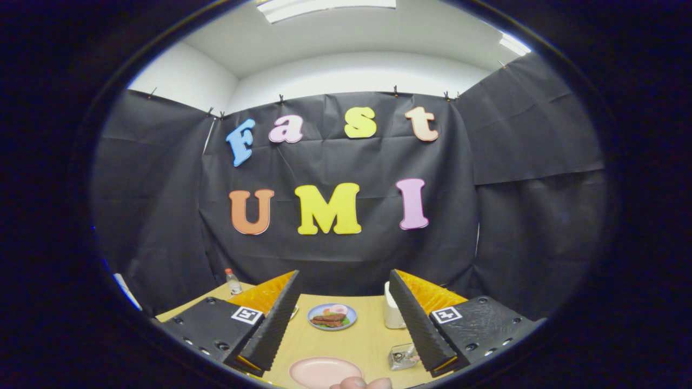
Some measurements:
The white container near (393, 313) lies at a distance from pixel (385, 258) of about 482 mm.
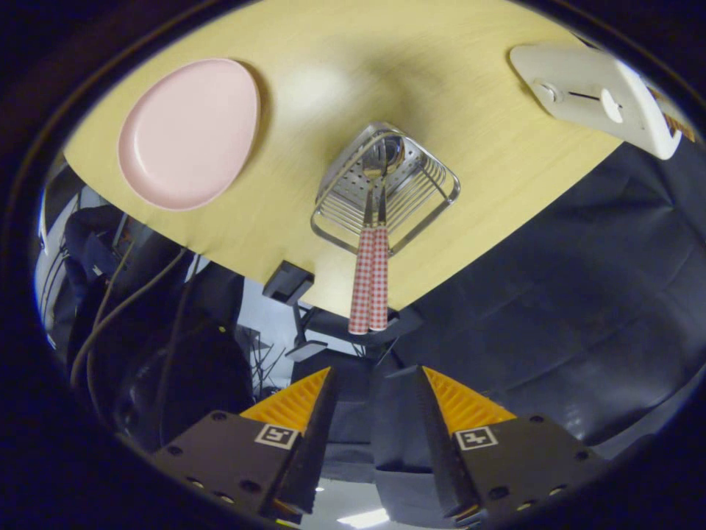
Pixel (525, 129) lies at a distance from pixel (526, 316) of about 597 mm.
